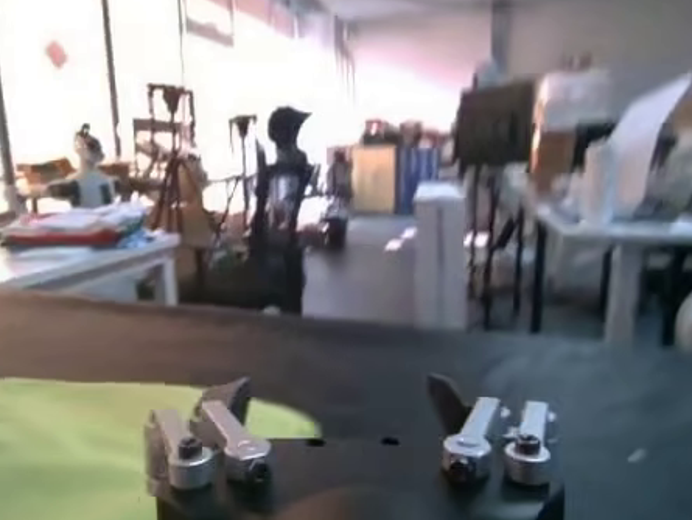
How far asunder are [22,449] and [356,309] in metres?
2.351

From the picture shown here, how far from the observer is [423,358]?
1.403 ft

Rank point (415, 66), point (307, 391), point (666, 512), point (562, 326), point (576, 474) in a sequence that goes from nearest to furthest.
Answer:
1. point (666, 512)
2. point (576, 474)
3. point (307, 391)
4. point (562, 326)
5. point (415, 66)

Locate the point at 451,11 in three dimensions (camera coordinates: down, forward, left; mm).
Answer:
(-2514, 5280, -1063)

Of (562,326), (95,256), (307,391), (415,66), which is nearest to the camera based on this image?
(307,391)

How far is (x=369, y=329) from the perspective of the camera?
1.619 ft

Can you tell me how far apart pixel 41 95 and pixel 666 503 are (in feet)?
14.959

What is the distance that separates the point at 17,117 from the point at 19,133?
0.113 m

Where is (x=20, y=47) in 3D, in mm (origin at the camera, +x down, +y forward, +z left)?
(-1573, 3654, 2409)

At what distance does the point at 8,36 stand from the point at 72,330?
4.066 meters

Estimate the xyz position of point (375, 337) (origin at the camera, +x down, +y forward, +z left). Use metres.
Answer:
(0.071, 0.477, -0.027)

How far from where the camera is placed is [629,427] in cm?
31.9

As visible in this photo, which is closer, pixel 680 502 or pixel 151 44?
pixel 680 502

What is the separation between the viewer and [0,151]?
3592 millimetres

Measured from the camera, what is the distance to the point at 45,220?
1.122m

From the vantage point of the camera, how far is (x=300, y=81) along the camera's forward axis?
18.416 feet

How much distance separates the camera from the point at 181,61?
4.605 m

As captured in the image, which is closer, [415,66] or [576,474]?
[576,474]

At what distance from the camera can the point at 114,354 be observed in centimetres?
49.7

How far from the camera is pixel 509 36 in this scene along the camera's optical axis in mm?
5222

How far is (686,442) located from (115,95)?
4708mm

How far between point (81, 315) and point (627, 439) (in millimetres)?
586

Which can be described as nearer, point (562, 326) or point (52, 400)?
point (52, 400)
